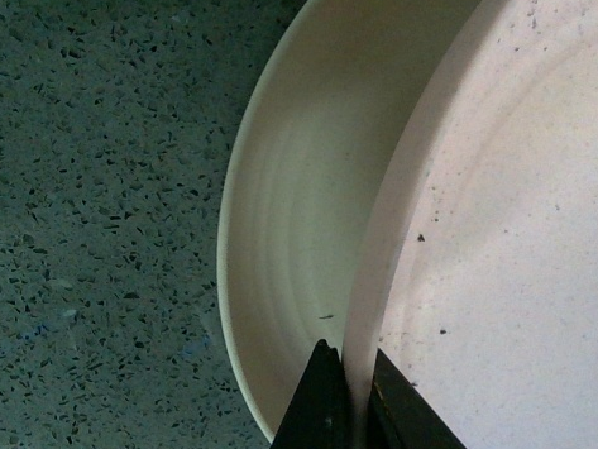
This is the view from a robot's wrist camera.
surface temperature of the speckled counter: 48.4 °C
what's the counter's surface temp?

48.4 °C

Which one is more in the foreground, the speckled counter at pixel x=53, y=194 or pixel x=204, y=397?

the speckled counter at pixel x=53, y=194

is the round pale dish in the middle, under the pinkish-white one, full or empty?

The part of it in view looks empty, apart from a small dark speck.

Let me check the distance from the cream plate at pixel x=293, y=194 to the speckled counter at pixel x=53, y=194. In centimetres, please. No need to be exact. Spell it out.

seven centimetres

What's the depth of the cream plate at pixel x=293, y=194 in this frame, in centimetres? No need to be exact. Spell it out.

sixteen centimetres

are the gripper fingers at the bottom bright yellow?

No, the gripper fingers are black.

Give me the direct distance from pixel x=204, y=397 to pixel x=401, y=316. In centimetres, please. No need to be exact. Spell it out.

nine centimetres

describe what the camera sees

A close-up of a pinkish-white round piece with dark specks, held by black gripper fingers over a cream dish on a dark speckled counter.

